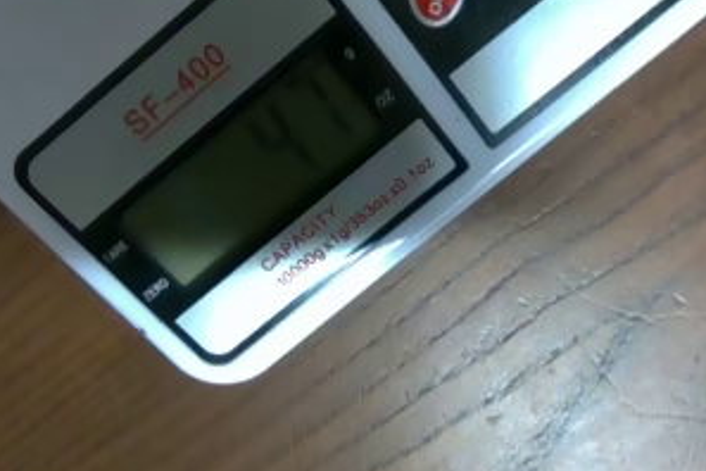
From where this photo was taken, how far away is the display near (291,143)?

15 cm

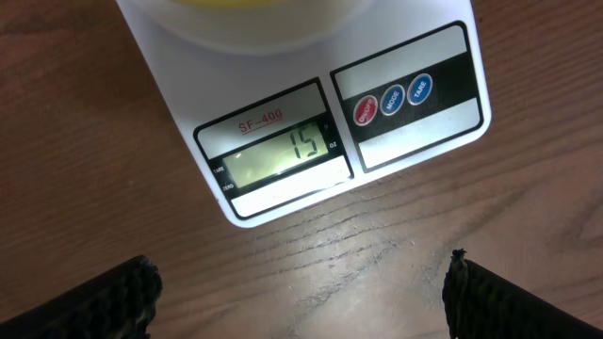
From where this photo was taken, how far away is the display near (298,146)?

16 cm

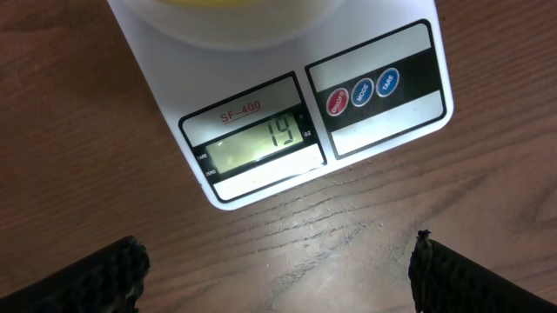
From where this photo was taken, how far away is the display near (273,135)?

16 cm

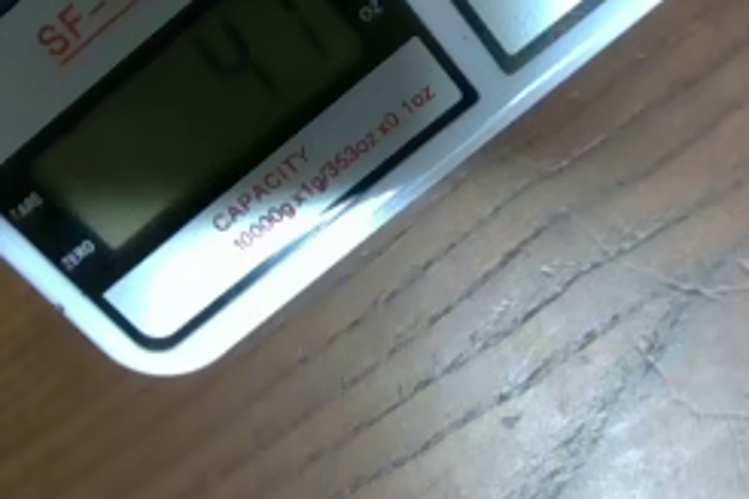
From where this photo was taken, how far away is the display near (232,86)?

15 cm

